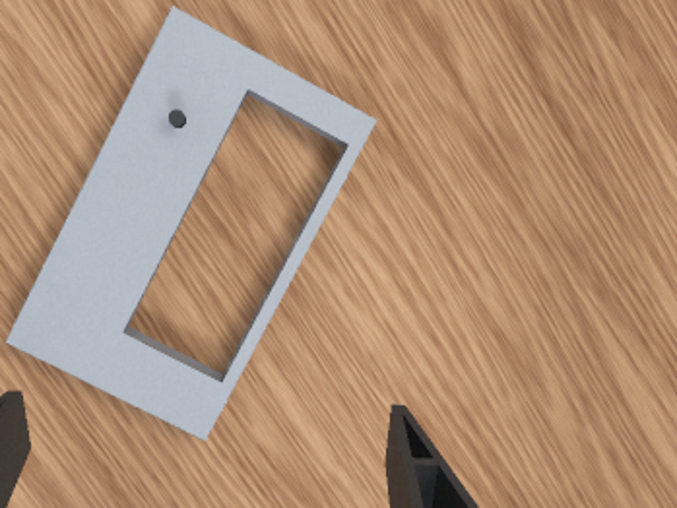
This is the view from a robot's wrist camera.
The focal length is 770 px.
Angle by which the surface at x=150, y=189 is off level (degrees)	0
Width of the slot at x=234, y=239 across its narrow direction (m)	0.045
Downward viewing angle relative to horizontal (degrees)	82
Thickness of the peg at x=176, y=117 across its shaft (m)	0.006
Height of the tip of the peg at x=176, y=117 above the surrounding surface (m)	0.010
